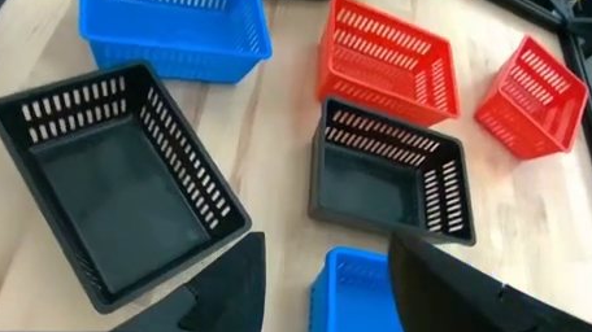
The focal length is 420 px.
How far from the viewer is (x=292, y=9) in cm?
49.2

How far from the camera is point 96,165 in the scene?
321mm

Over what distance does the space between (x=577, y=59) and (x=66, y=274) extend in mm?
776

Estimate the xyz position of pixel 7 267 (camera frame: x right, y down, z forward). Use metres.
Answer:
(-0.189, 0.067, 0.270)

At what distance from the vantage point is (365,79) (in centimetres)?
48.3

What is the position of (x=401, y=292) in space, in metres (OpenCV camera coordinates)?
(0.024, 0.029, 0.096)

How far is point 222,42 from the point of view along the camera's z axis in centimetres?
42.6

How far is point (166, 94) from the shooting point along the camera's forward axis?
1.027 feet

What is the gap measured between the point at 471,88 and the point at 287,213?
33.6cm

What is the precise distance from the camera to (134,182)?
1.070 feet

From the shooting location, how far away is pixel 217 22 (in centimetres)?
43.4

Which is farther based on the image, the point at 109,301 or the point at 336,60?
the point at 336,60

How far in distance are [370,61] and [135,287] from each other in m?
0.35

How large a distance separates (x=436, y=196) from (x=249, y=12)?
0.838ft

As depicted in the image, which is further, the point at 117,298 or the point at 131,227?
the point at 131,227

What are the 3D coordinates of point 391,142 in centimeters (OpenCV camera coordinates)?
(9.4, -2.4, 41.9)

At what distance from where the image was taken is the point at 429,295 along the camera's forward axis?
8.2cm

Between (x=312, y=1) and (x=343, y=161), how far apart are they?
21.5 centimetres

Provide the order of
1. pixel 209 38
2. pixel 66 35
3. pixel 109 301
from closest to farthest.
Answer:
1. pixel 109 301
2. pixel 66 35
3. pixel 209 38

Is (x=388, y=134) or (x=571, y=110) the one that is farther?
(x=571, y=110)

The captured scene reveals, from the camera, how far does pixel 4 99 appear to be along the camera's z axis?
0.873ft

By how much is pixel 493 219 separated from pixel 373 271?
213 millimetres

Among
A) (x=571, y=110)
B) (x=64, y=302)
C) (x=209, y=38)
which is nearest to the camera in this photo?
(x=64, y=302)
